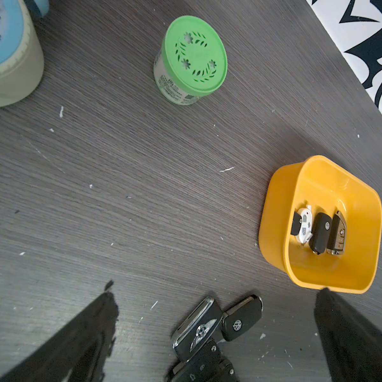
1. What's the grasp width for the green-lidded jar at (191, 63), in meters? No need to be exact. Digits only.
0.07
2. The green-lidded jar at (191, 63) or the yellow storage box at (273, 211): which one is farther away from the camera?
yellow storage box
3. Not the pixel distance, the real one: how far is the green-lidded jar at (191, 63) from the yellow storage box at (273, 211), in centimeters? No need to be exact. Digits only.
20
